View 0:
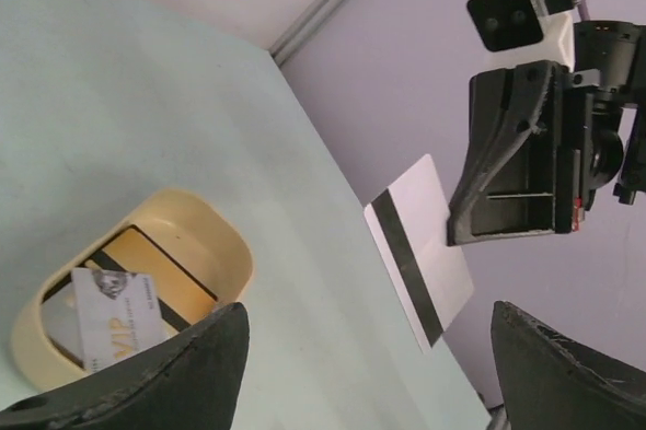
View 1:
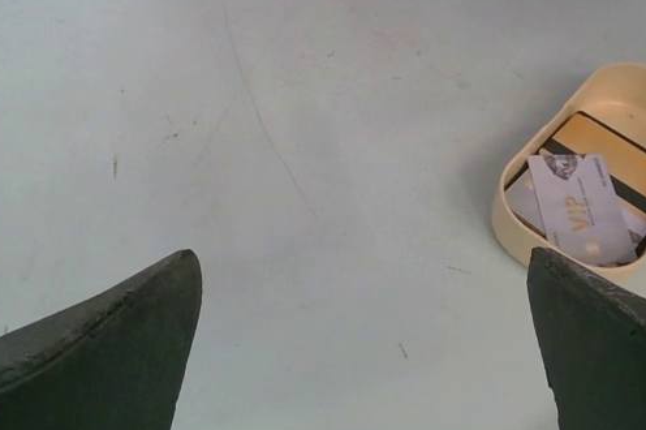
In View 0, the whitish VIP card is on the left.
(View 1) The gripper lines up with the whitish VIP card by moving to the right.
